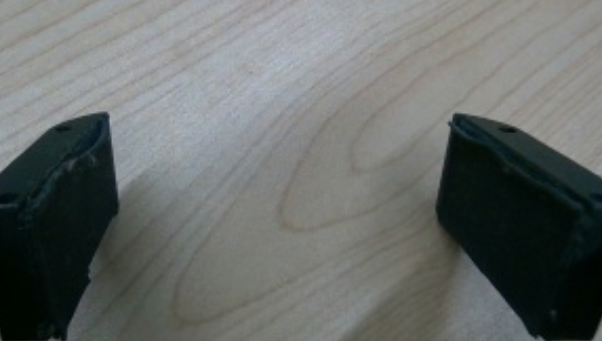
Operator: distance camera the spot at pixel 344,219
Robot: 4.1 inches
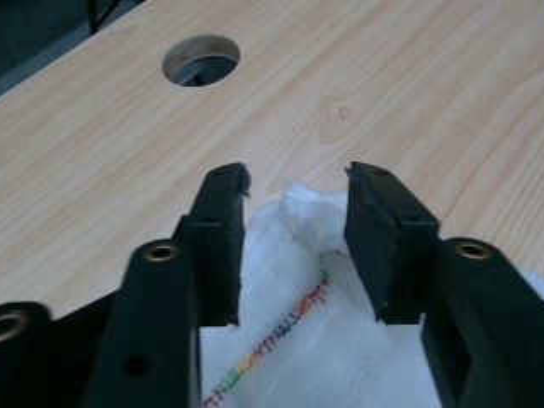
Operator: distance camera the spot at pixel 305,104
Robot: 8.1 inches
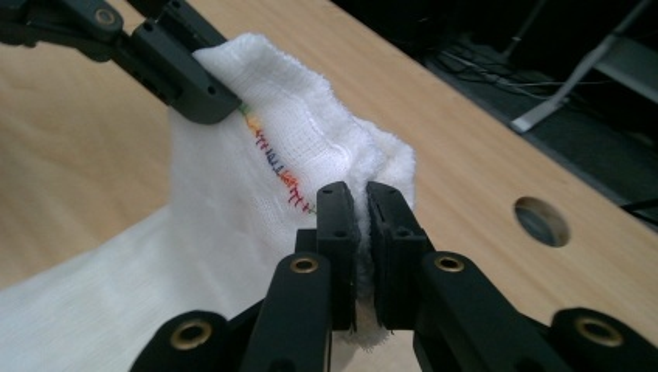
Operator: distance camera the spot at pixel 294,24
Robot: 15.5 inches
